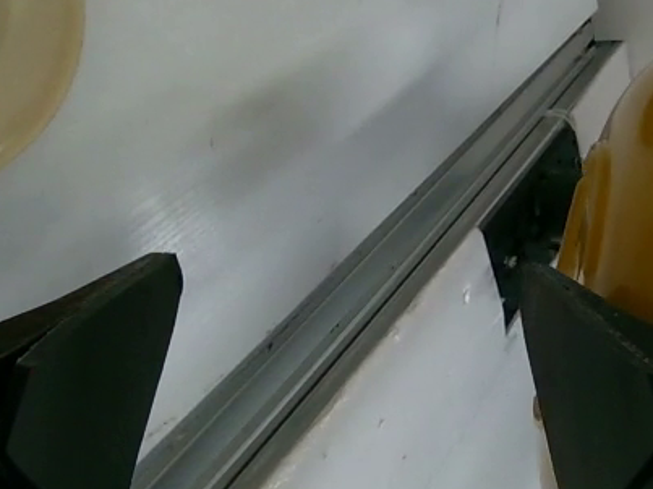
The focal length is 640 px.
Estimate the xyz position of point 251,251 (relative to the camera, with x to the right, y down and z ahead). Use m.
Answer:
(-0.039, 0.004, 0.346)

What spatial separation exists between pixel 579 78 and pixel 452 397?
0.389 meters

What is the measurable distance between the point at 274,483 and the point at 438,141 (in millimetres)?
258

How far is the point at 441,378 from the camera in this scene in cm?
48.6

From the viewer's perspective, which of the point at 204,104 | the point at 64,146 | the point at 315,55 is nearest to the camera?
the point at 64,146

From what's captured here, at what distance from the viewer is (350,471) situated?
41.5 centimetres

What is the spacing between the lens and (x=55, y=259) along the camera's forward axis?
26.9cm

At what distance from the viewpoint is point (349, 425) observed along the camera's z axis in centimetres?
40.9

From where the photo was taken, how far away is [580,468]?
10.6 centimetres

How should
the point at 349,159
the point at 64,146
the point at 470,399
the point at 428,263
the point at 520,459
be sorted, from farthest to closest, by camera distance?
the point at 520,459
the point at 470,399
the point at 428,263
the point at 349,159
the point at 64,146

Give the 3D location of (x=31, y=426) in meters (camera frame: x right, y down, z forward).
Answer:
(-0.041, 0.025, 0.093)

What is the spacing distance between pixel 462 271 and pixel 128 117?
295 millimetres

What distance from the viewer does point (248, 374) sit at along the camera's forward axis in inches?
13.90

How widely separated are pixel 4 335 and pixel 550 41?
0.602m

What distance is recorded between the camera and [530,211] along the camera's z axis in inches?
22.16

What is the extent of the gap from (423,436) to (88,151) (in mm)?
322

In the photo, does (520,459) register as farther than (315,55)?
Yes

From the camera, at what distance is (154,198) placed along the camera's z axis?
30.0cm

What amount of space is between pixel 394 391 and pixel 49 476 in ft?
1.180

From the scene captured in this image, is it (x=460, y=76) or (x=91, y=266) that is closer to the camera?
(x=91, y=266)

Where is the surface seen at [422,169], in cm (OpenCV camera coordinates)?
(7.0, -5.5, 45.7)

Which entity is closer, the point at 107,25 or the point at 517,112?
the point at 107,25

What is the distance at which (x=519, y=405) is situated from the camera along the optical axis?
59.9 cm
